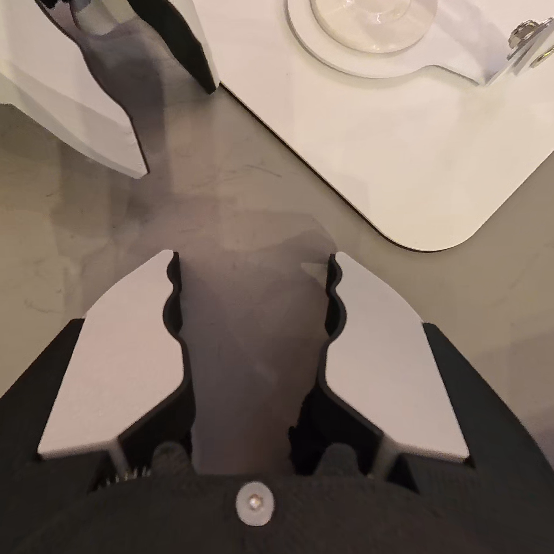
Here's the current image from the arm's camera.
Operator: For this image, is the camera closer to pixel <297, 425> or not, when compared with pixel <485, 404>? (Y/N)
Robot: N.
Operator: What's the z-distance of pixel <157, 257> from the camera? Measure in millimeters.
Robot: 116 mm.
Operator: depth from camera for pixel <114, 126>
Measure in millimeters.
Robot: 108 mm.
Operator: What distance separates pixel <485, 404> from pixel <157, 257>? Measure in millimeters.
Robot: 104 mm.
Operator: Let me know the depth of pixel <369, 275>. Measure in millimeters.
Robot: 113 mm.
Operator: nearer the camera? pixel <486, 435> or pixel <194, 210>
Robot: Pixel <486, 435>.
